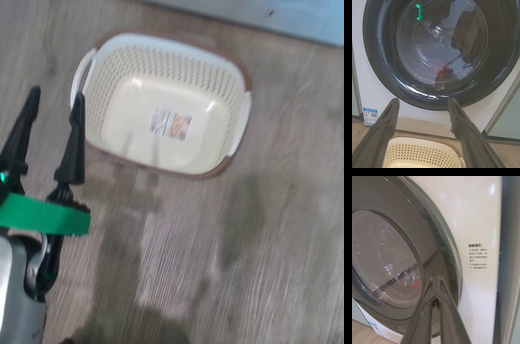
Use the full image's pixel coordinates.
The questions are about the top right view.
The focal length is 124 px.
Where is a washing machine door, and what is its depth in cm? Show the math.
Location: (377, 50)
Endpoints: (366, 55), (519, 55)
Size in the image = 519 - 366 = 153 px
Real size ≈ 48.5 cm
Depth = focal length × real size / size in the image = 124 × 48.5 / 153 = 39.3 cm
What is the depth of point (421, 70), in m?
0.48
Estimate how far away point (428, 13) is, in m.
0.38
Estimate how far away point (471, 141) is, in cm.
6.6
